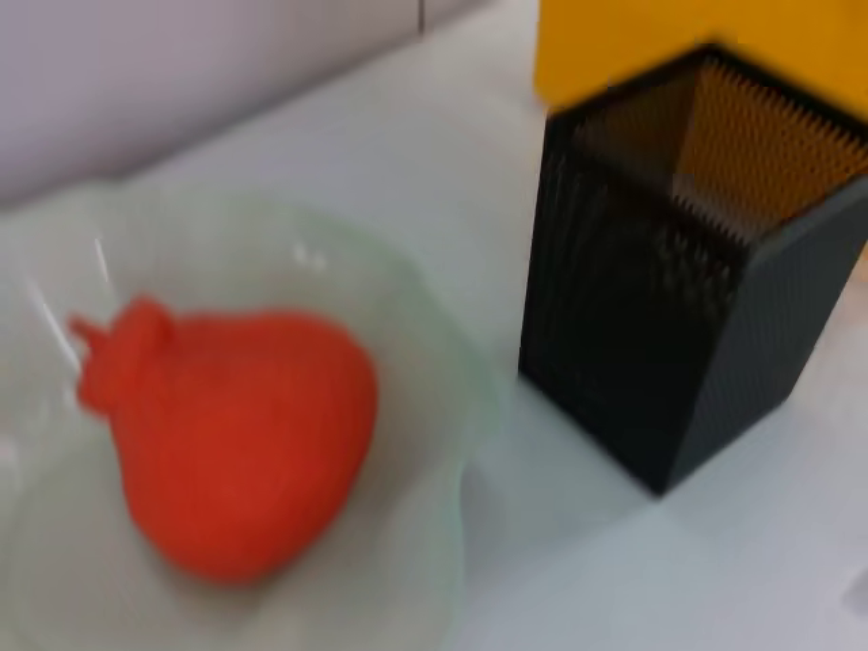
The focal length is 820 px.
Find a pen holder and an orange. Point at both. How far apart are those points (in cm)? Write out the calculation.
Pen holder: at (677, 313), depth ≈ 22.9 cm
Orange: at (231, 434), depth ≈ 22.5 cm
Offset across the image ≈ 12.6 cm
Depth offset = 22.9 − 22.5 = 0.4 cm
Straight-line distance = √(offset across the image² + depth offset²) = √(12.6² + 0.4²) = 12.6 cm
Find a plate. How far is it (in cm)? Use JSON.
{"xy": [434, 408], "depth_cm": 26.0}
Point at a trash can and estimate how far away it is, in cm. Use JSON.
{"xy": [624, 285], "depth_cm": 24.2}
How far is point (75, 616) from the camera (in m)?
0.25
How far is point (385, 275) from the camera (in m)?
0.29
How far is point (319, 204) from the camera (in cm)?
38.4
